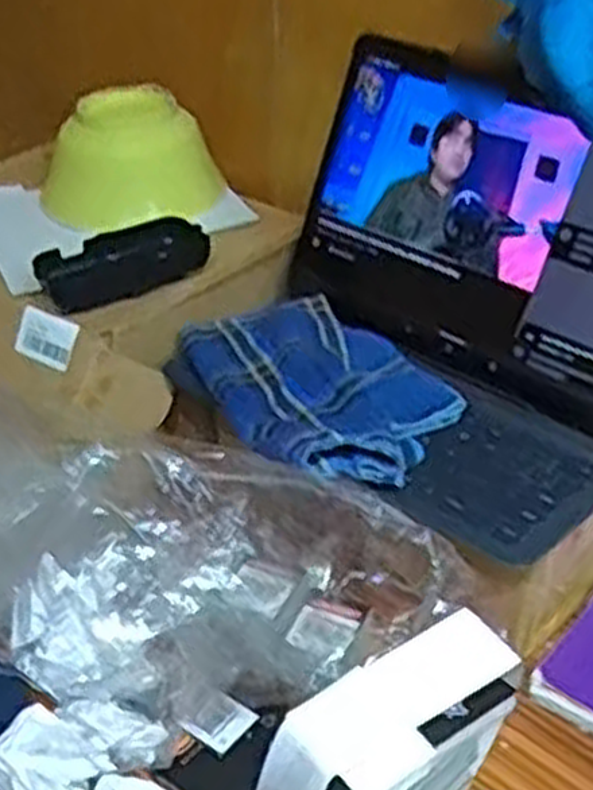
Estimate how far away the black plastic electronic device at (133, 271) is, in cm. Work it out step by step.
Opposite edges: (41, 287), (210, 239)
Real size ≈ 11.4 cm
Apparent size = sqrt((210 - 41)^2 + (287 - 239)^2) = 176 px
Focal length ≈ 1050 px
Depth = focal length * real size / apparent size = 1050 * 11.4 / 176 = 68.0 cm
